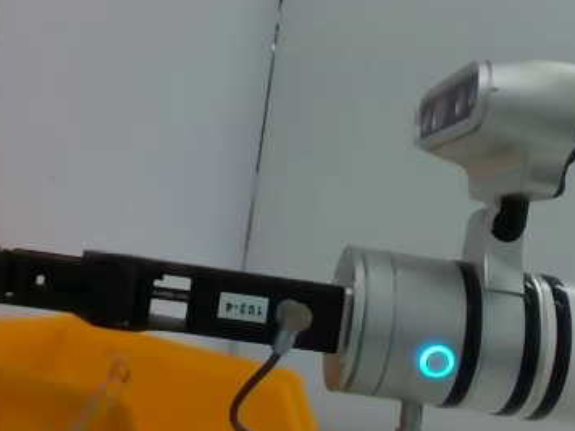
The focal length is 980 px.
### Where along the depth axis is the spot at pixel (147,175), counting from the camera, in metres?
0.756 metres.

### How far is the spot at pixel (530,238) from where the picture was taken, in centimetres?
85.2 centimetres.

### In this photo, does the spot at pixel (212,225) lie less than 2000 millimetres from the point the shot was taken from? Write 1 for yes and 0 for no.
1

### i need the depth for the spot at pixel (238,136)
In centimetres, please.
89.6 centimetres.

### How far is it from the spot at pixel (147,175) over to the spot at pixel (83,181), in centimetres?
8.3 centimetres.

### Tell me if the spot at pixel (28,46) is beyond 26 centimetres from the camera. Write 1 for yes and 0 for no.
1

